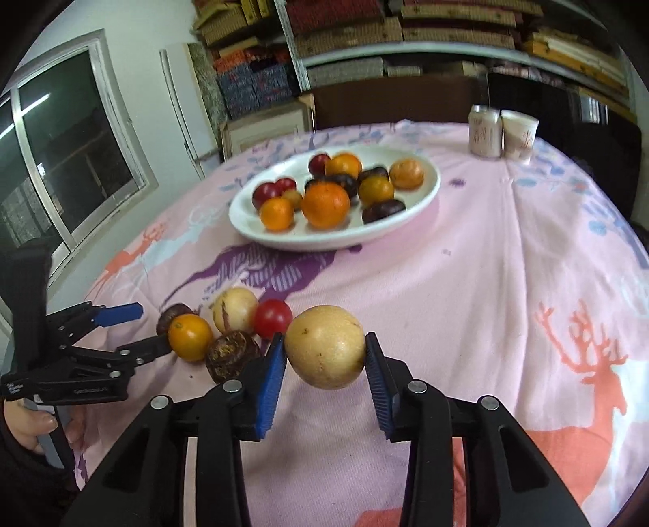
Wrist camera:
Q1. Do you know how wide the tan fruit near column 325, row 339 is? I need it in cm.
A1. around 3.6cm

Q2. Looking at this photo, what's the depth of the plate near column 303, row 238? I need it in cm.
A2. around 19.9cm

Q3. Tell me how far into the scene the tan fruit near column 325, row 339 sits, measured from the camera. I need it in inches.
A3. around 4.1in

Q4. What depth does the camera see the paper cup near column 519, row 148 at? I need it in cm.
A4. around 28.6cm

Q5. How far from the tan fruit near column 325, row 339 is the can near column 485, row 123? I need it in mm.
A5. around 430mm

